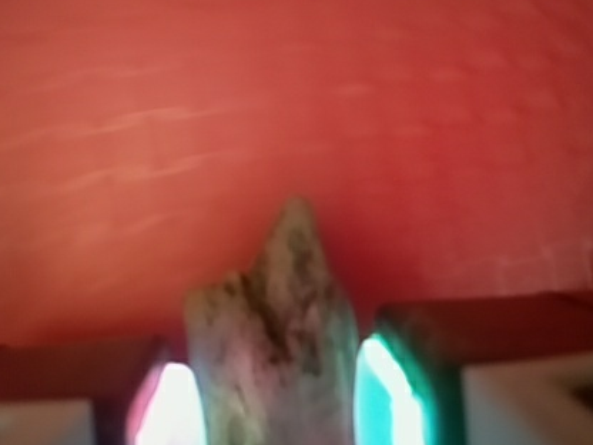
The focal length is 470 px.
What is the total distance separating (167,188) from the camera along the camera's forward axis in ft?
0.248

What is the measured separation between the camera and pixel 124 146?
0.075m

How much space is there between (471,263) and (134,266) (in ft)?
0.185

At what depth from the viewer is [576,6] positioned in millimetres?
83

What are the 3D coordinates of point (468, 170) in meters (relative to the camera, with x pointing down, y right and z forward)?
(-0.009, 0.030, 0.081)

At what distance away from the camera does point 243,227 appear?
77mm

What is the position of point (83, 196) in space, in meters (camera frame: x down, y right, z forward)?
(-0.004, -0.034, 0.074)

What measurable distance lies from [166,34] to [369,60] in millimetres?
34

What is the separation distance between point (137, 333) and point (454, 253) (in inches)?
2.14

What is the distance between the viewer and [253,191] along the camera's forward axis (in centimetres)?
7.7

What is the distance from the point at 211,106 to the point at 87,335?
0.042 meters

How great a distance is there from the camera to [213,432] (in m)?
0.071

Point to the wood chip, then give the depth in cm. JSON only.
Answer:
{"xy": [278, 384], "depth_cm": 7.1}

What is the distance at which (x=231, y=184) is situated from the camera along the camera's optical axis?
7.7 centimetres

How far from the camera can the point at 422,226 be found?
0.263 ft
